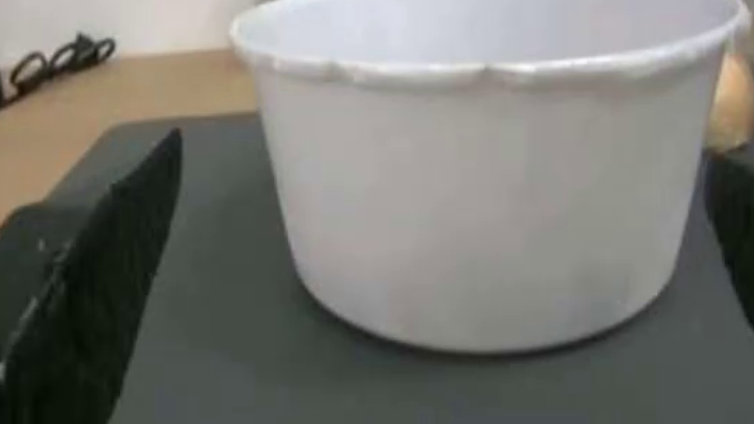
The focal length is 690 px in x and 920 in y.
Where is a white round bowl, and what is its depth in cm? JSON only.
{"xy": [484, 132], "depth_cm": 23.0}
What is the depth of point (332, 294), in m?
0.287
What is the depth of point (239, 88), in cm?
63.5
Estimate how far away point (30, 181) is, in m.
0.467
